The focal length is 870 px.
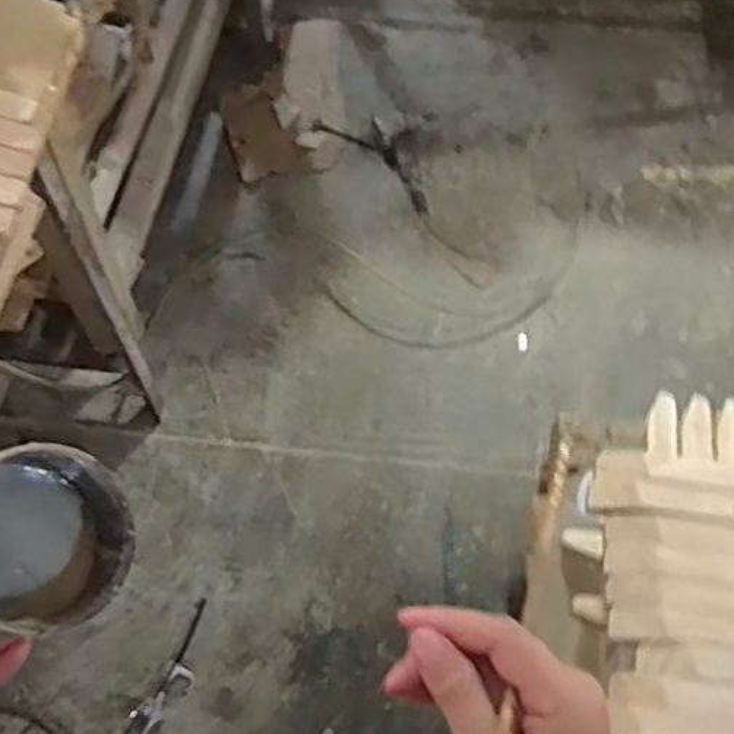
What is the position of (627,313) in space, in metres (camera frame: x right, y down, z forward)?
(0.519, -0.104, 1.753)

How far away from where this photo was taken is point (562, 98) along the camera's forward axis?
203.0cm

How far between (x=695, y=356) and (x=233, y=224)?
38.87 inches

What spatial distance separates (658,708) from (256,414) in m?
0.942

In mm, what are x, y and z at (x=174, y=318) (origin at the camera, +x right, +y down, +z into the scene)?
(-377, -95, 1706)

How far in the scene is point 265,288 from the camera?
1.789 metres

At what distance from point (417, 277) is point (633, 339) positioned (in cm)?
44.2

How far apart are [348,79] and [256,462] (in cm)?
95.8

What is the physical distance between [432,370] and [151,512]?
0.591 metres

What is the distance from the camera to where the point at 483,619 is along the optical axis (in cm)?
32.6

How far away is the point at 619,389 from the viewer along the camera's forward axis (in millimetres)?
1650

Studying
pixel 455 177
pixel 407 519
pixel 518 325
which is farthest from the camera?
pixel 455 177

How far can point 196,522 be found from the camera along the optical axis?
150.0cm

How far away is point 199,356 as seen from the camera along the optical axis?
5.503 feet

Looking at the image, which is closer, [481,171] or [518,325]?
[518,325]

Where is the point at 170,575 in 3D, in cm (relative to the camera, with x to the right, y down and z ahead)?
(-33.5, 35.5, 145.4)

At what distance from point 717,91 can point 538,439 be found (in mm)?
964

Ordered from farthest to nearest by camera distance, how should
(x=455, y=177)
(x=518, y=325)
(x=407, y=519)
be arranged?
(x=455, y=177) > (x=518, y=325) > (x=407, y=519)

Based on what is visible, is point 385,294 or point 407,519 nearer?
point 407,519

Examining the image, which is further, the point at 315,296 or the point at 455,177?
the point at 455,177

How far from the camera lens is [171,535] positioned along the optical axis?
1486 mm

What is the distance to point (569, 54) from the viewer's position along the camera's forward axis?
208.2 centimetres

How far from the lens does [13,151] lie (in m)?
0.860
